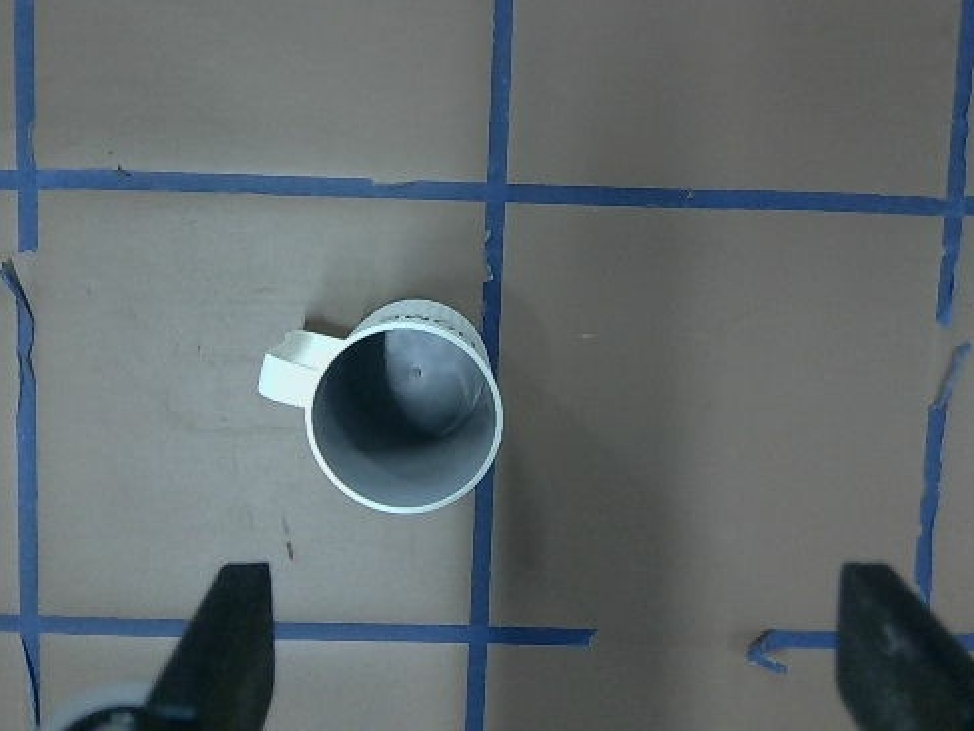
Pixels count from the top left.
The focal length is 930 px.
| fingertips to the cup at (401,401) (centimetres) | 33.4 |
